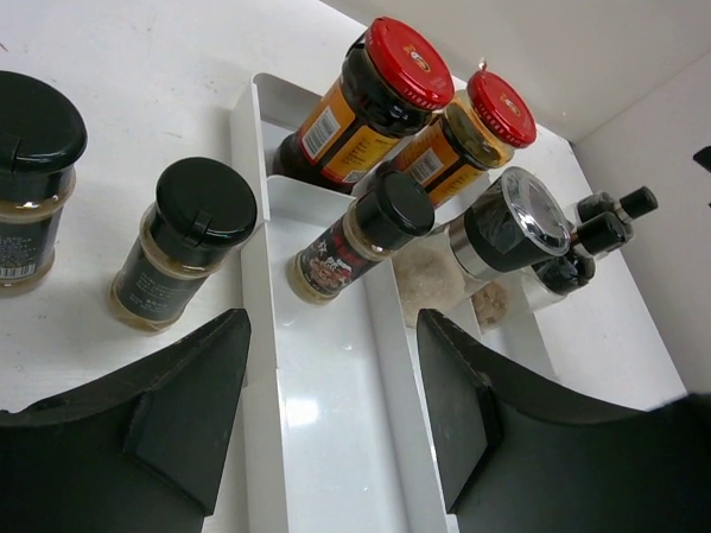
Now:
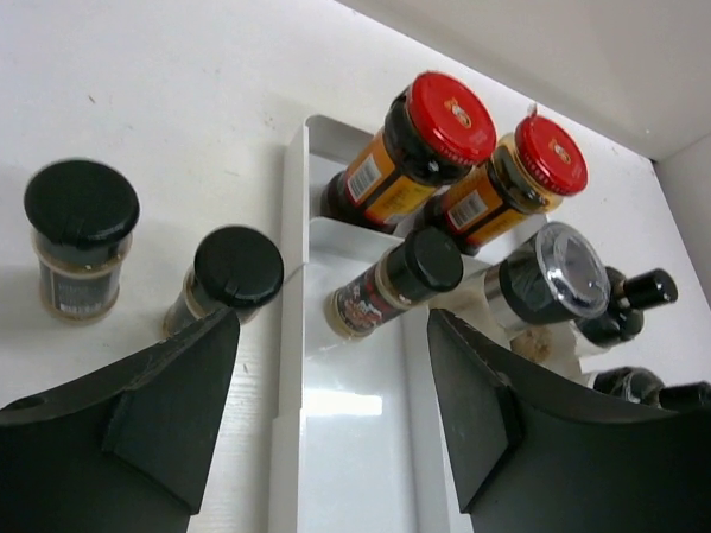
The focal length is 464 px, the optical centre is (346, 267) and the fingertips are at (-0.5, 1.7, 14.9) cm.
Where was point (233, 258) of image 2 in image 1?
[201, 187]
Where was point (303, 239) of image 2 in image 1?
[262, 196]
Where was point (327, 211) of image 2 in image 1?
[281, 172]
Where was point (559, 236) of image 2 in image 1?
[522, 179]
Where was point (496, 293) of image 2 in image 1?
[463, 243]
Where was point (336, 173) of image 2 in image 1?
[286, 137]
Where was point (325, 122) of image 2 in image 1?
[272, 83]
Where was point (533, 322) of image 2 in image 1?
[500, 269]
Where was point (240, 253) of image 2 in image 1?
[208, 183]
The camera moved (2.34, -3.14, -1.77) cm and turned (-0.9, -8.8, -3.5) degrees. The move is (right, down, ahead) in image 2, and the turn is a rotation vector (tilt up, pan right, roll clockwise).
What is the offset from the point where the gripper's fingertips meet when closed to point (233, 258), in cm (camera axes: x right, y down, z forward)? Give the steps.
In image 1: (201, 187)
Lens distortion: small
With the camera's turn undone = (201, 187) rotated by (0.9, 8.8, 3.5) degrees = (281, 176)
Shift in y = 176 − 258 = -82 px
Pixels from centre = 176 − 267 = -91 px
Depth = (focal length × move down − pixels from centre × move ahead) / shift = (464 × (-3.14) − (-91) × (-1.77)) / (-82) = (-1456.96 − 161.07) / (-82) = -1618.03 / (-82) = 19.7 cm
Right of the camera = (x − centre x) × depth / focal length = (233 − 346) × 19.7 / 464 = -4.8 cm
Down from the camera = (y − centre y) × depth / focal length = (258 − 267) × 19.7 / 464 = -0.4 cm
Offset = (right, down, depth) − fingertips = (-4.8, -0.4, 19.7) − (-0.5, 1.7, 14.9) = (-4.3, -2.1, 4.8) cm
Would closing now pinch that exact spot? no
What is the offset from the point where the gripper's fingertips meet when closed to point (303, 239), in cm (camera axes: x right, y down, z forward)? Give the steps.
In image 1: (262, 196)
Lens distortion: small
With the camera's turn undone = (262, 196) rotated by (0.9, 8.8, 3.5) degrees = (339, 187)
Shift in y = 187 − 239 = -52 px
Pixels from centre = 187 − 267 = -80 px
Depth = (focal length × move down − pixels from centre × move ahead) / shift = (464 × (-3.14) − (-80) × (-1.77)) / (-52) = (-1456.96 − 141.6) / (-52) = -1598.56 / (-52) = 30.7 cm
Right of the camera = (x − centre x) × depth / focal length = (303 − 346) × 30.7 / 464 = -2.8 cm
Down from the camera = (y − centre y) × depth / focal length = (239 − 267) × 30.7 / 464 = -1.9 cm
Offset = (right, down, depth) − fingertips = (-2.8, -1.9, 30.7) − (-0.5, 1.7, 14.9) = (-2.3, -3.6, 15.8) cm
Would closing now pinch that exact spot? no
